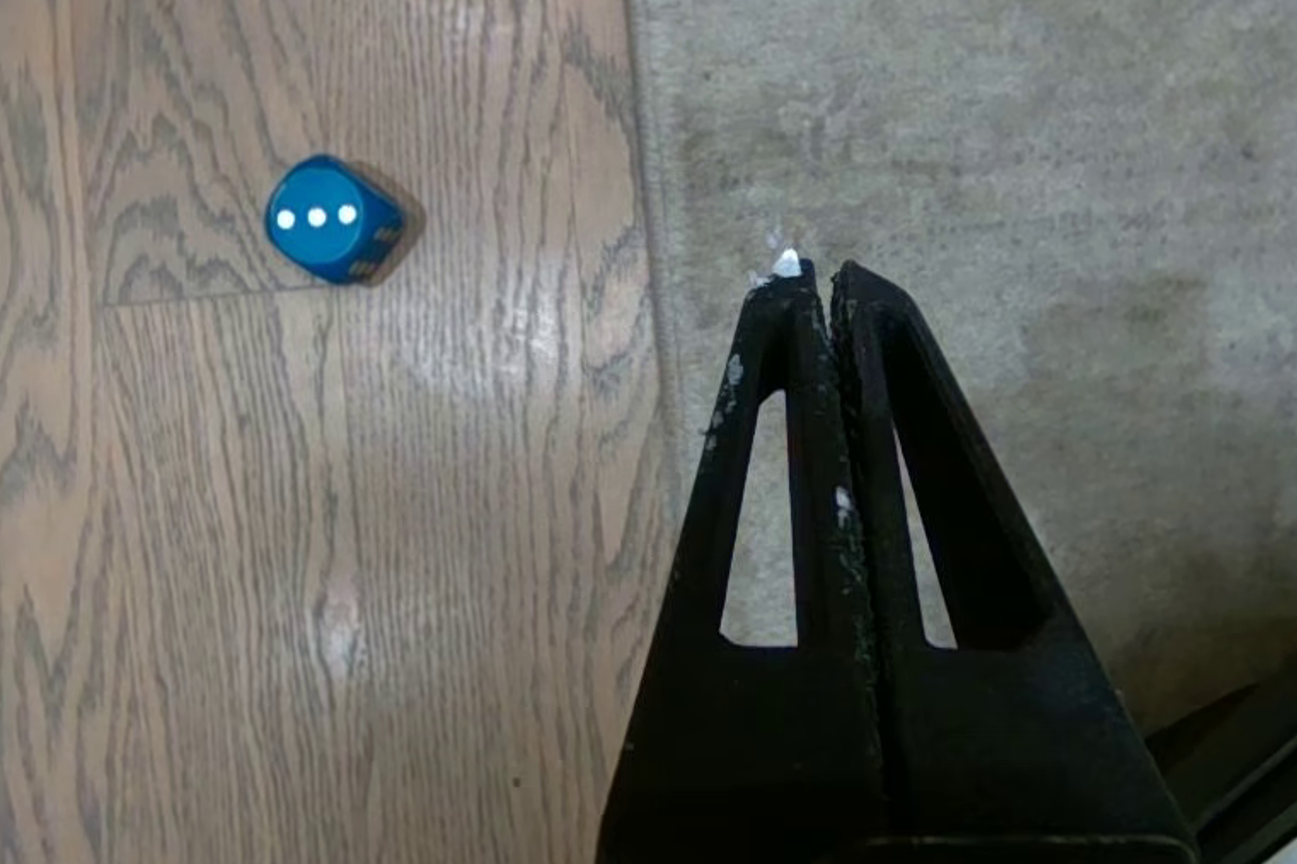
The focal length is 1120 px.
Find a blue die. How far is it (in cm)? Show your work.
Pixel: (331, 217)
Edges: (299, 265), (363, 179)
Span in pixels = √((363 − 299)² + (265 − 179)²) = 107 px
Real span ≈ 5.1 cm
Depth = focal length × real span / span in pixels = 1120 × 5.1 / 107 = 53.4 cm
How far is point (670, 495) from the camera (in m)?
0.569
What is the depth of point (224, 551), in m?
0.575
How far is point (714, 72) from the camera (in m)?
0.562
